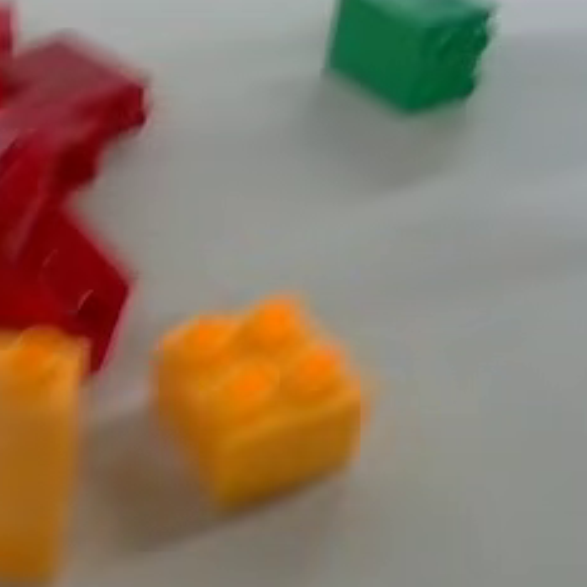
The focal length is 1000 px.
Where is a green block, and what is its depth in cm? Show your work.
Location: (409, 36)
Edges: (339, 3), (477, 71)
Size in pixels = √((477 − 339)² + (71 − 3)²) = 154 px
Actual size ≈ 4.8 cm
Depth = focal length × actual size / size in pixels = 1000 × 4.8 / 154 = 31.2 cm
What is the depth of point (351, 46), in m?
0.314
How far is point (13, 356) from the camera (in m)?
0.164
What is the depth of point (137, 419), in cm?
19.2
